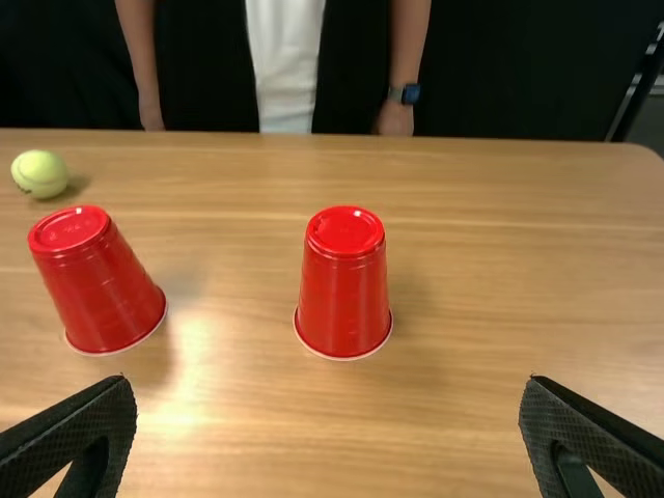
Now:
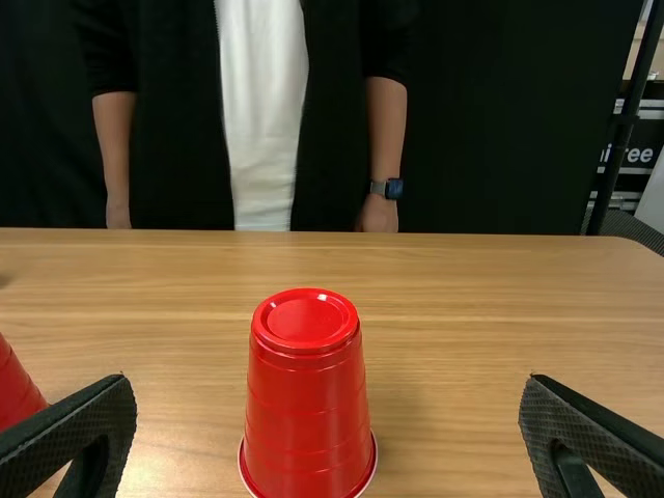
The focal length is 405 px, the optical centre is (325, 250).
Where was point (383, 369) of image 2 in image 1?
[400, 263]
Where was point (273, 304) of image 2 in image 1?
[321, 219]
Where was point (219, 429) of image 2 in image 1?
[276, 303]
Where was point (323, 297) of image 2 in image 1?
[357, 213]
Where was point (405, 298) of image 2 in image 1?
[423, 202]
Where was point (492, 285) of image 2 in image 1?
[502, 192]
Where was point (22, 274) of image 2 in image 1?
[95, 176]
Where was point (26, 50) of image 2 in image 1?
out of view
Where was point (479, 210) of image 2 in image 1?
[507, 108]
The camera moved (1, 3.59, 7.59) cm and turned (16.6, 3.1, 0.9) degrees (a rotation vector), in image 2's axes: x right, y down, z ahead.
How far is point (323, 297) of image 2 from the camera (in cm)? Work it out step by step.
Match in image 1: (357, 213)
Lens distortion: small
Corrected for the turn = (357, 213) rotated by (-16.6, -3.1, -0.9) degrees = (336, 331)
Shift in y = 331 − 297 = 34 px
Pixels from centre = 331 − 250 = 81 px
Depth = (focal length × move down − pixels from centre × move ahead) / shift = (405 × 3.59 − 81 × 7.59) / 34 = (1453.95 − 614.79) / 34 = 839.16 / 34 = 24.7 cm
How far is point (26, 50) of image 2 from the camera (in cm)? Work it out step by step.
Match in image 1: out of view, so can't triangulate
Depth ≈ 67.9 cm
